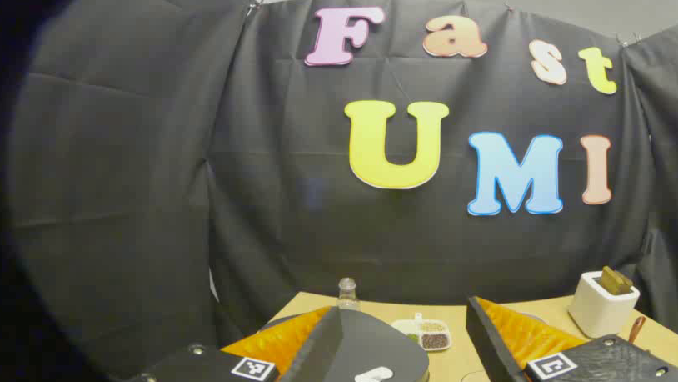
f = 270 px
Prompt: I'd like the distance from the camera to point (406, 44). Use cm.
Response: about 86.8 cm

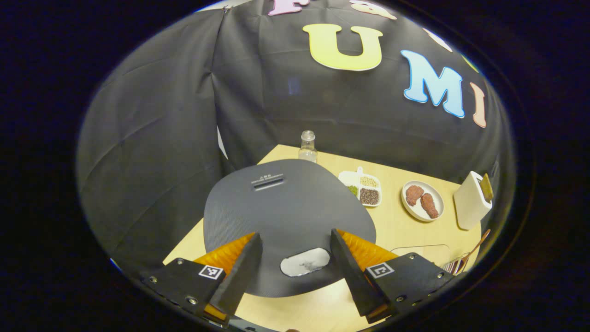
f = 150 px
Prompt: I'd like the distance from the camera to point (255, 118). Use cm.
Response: about 74.4 cm

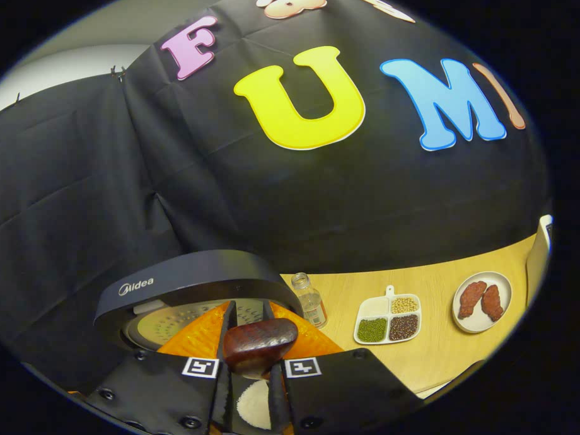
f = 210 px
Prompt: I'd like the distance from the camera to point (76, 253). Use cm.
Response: about 45.3 cm

